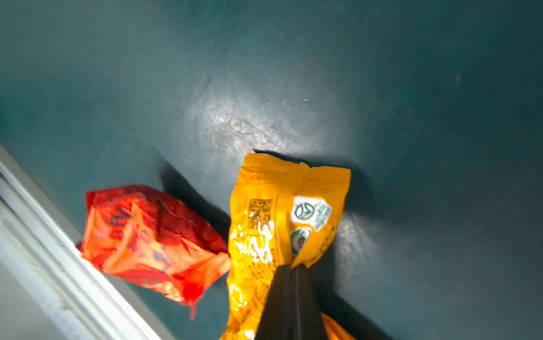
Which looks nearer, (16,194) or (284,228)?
(284,228)

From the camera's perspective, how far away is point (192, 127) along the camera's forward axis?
13.8cm

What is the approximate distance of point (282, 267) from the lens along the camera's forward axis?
0.091 m

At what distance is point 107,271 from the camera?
0.459 feet

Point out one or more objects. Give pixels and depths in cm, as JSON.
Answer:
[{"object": "aluminium rail", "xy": [38, 253], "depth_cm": 23.9}]

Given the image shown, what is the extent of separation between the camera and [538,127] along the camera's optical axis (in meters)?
0.084

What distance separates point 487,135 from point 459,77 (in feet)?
0.080

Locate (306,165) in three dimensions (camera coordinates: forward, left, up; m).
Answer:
(0.119, -0.019, 0.002)

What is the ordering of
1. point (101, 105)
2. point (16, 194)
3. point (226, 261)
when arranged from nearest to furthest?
point (226, 261), point (101, 105), point (16, 194)

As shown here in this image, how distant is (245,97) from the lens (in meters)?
0.121

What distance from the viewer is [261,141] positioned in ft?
0.409

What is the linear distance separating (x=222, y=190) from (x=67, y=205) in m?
0.164

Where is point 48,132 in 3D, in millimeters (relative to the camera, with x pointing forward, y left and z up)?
(189, 183, 29)

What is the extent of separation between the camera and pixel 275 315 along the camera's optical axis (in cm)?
7.0

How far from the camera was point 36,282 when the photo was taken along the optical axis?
0.254 m

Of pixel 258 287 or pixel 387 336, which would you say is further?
pixel 387 336

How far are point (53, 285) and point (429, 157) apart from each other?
1.129 ft

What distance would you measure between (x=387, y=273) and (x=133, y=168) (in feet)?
0.568
